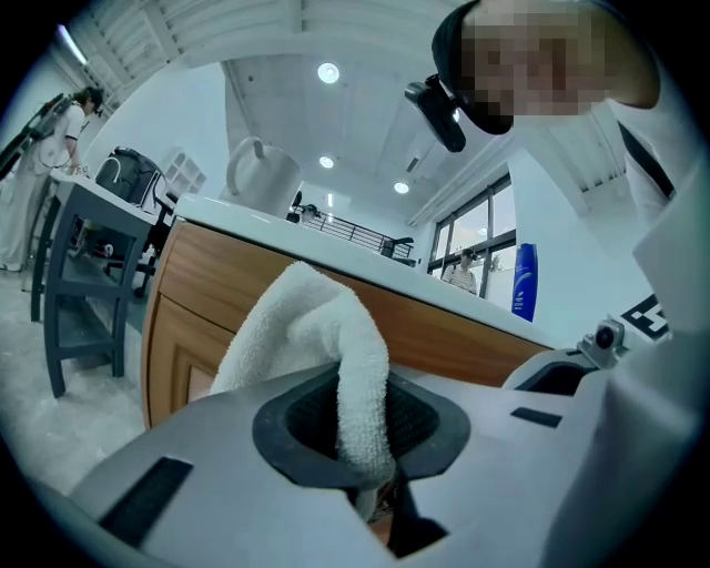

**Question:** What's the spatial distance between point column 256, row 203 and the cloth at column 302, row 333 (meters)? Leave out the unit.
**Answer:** 0.15

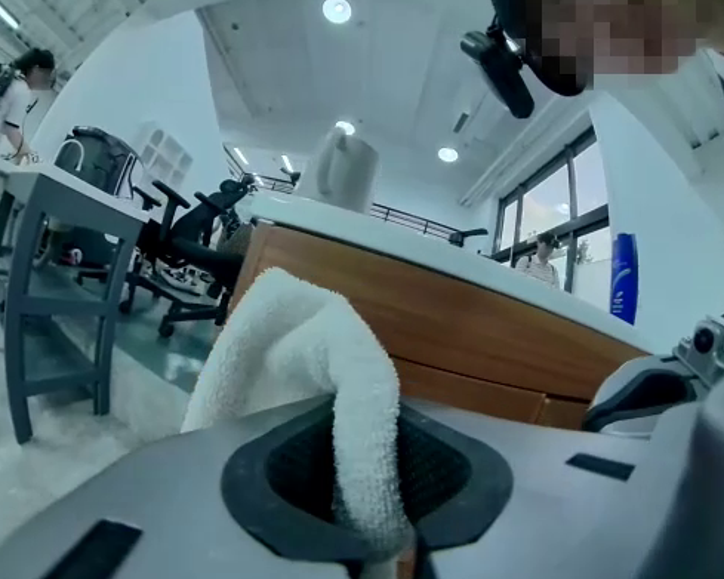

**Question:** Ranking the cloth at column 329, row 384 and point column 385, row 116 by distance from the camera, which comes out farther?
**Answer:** point column 385, row 116

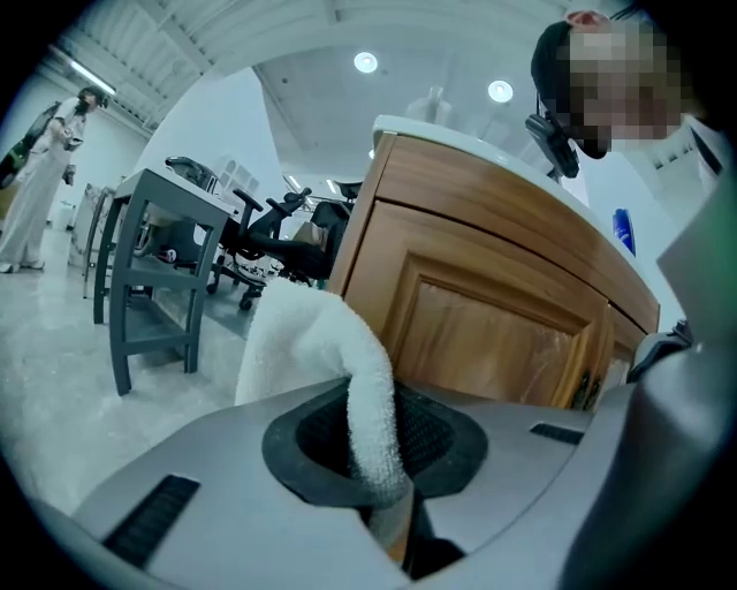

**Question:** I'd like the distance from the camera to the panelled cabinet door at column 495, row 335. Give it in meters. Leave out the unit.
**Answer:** 0.12

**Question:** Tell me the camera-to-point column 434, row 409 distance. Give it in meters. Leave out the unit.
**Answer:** 0.06

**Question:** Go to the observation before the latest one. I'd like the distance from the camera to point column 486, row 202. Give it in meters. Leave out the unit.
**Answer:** 6.02

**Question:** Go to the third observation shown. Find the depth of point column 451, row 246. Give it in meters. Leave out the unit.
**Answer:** 0.12

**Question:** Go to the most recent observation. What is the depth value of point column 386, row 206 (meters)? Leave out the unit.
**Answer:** 0.13

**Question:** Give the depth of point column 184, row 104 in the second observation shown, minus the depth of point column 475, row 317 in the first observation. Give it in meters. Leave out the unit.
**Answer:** 2.23

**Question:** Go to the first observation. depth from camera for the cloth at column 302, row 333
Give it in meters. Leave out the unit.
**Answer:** 0.09

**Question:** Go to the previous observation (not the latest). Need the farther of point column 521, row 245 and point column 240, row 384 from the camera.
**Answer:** point column 521, row 245

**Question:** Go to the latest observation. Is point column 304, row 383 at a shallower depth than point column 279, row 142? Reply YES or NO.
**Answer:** YES

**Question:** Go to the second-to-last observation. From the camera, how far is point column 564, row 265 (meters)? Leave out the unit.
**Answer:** 3.05

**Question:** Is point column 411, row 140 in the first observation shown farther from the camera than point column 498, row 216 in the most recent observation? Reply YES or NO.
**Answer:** YES

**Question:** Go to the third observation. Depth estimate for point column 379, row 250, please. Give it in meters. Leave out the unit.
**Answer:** 0.12

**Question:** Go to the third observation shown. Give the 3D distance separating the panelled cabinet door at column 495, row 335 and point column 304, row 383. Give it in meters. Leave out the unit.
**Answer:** 0.14

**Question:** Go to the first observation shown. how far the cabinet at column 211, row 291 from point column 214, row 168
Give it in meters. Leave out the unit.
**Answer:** 5.10

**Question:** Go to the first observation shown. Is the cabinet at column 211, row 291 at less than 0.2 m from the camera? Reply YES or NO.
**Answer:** YES

